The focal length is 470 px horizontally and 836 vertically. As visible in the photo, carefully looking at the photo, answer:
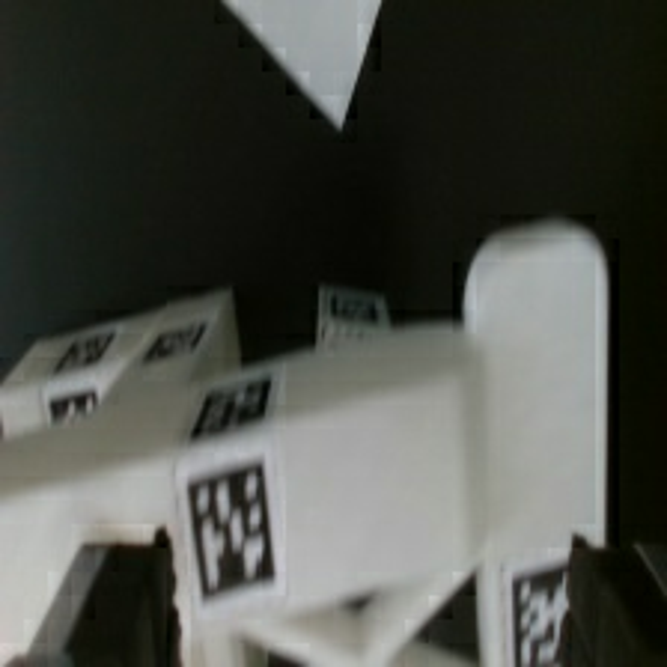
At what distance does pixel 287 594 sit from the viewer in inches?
4.89

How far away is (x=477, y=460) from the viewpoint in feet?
0.411

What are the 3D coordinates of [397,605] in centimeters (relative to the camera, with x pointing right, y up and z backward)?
(1.7, -4.6, -13.9)

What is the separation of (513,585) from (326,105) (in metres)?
0.132

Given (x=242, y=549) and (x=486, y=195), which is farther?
(x=486, y=195)

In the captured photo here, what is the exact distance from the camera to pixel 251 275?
0.217 meters

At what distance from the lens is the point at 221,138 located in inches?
8.17

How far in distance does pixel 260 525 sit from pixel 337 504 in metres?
0.020

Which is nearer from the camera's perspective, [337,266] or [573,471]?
[573,471]

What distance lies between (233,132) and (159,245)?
0.148ft

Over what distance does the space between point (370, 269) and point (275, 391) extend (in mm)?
95

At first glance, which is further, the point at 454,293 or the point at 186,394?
the point at 454,293

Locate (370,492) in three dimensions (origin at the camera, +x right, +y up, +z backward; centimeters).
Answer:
(0.8, -2.4, -12.1)

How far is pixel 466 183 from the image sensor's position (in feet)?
0.699

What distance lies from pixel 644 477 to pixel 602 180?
0.090m

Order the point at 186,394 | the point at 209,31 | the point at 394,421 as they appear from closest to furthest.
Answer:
1. the point at 394,421
2. the point at 186,394
3. the point at 209,31

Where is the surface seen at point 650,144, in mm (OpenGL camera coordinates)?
(141, 47, -212)

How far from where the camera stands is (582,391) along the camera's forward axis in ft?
0.422

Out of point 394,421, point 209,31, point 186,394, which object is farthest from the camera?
point 209,31

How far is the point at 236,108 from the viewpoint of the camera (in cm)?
20.6

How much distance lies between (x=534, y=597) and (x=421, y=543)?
4.1cm

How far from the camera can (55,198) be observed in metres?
0.210

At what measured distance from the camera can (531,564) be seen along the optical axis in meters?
0.136
